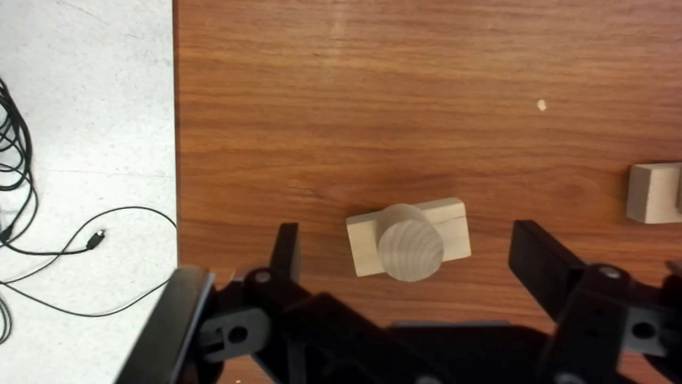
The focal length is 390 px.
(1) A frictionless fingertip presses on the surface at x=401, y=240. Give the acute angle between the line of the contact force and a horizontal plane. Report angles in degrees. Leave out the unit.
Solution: 81
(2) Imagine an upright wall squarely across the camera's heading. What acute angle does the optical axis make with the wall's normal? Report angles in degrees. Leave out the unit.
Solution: 80
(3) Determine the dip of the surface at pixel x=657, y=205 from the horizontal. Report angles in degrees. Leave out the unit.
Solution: 4
